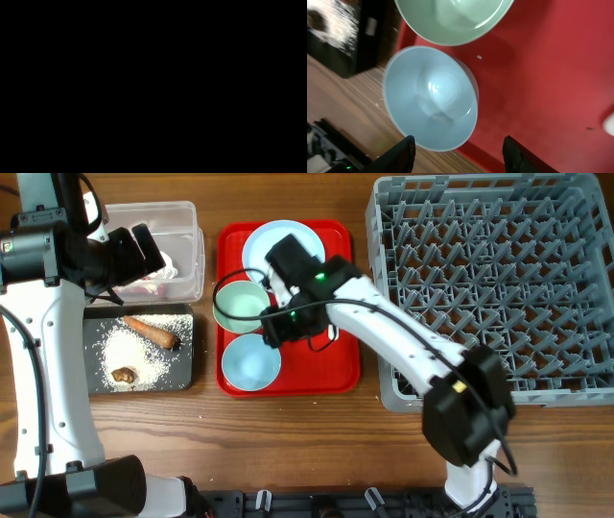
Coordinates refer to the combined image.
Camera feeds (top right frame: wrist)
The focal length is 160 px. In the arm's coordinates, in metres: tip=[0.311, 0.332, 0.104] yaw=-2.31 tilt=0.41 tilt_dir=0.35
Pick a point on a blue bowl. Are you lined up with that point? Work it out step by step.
Blue bowl: at (429, 96)
Spot straight below the gripper: (491, 95)
Gap right in the image ~ -0.087 m
Gap up in the image ~ -0.012 m
Image right, in the arm's axes = (cos(yaw), sin(yaw)) = (cos(-2.31), sin(-2.31)) = (-0.674, -0.739)
Image up, in the arm's axes = (-sin(yaw), cos(yaw)) = (0.739, -0.674)
Move = gap right * image right + gap up * image up = -0.087 * (-0.674, -0.739) + (-0.012) * (0.739, -0.674) = (0.050, 0.072) m
Target = tip + move = (0.311, 0.332) + (0.050, 0.072) = (0.361, 0.404) m
Length of the move = sqrt(0.050**2 + 0.072**2) = 0.088 m
Lined up (within 0.02 m)? 0.088 >= 0.02, so no
